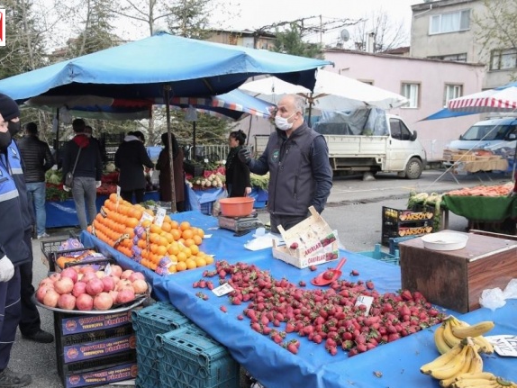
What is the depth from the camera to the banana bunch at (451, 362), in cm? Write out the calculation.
Opposite edges: (422, 373), (473, 340)
Actual size parallel to the image plane ≈ 26.9 cm
Apparent size = sqrt((473 - 422)^2 + (373 - 340)^2) = 61 px
Focal length ≈ 470 px
Distance from the camera = focal length * actual size / apparent size = 470 * 26.9 / 61 = 207.3 cm
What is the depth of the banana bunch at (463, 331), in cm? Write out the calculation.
Opposite edges: (435, 329), (492, 328)
Actual size parallel to the image plane ≈ 27.1 cm
Apparent size = sqrt((492 - 435)^2 + (329 - 328)^2) = 57 px
Distance from the camera = focal length * actual size / apparent size = 470 * 27.1 / 57 = 223.5 cm
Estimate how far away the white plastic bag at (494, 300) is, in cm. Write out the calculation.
Opposite edges: (479, 299), (506, 299)
Actual size parallel to the image plane ≈ 15.3 cm
Apparent size = 506 - 479 = 27 px
Distance from the camera = focal length * actual size / apparent size = 470 * 15.3 / 27 = 266.3 cm
